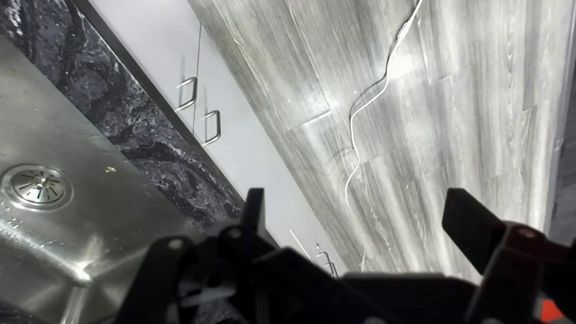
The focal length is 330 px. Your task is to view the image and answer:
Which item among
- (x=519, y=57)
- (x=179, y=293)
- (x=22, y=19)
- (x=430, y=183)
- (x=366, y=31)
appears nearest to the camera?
(x=179, y=293)

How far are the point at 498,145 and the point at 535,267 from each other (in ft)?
6.75

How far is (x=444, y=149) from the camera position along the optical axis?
1.77 meters

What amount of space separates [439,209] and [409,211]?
0.675 feet

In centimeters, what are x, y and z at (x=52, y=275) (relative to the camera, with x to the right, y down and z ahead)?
(-50.9, 24.6, 72.6)

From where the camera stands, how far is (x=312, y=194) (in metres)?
1.78

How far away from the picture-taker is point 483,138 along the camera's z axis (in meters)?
1.77

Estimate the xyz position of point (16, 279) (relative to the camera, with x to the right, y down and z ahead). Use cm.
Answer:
(-53.2, 23.1, 65.7)

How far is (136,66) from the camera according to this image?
0.43 metres

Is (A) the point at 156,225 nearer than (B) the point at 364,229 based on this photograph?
Yes

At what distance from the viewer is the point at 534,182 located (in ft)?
6.83

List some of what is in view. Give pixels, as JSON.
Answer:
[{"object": "white cable", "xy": [352, 129]}]

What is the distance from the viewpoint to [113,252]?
784 millimetres

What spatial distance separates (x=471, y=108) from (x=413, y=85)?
1.238 ft

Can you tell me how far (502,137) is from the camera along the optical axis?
5.901 feet

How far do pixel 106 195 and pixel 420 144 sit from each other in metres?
1.48

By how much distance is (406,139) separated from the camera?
1675 millimetres

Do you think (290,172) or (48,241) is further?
(290,172)
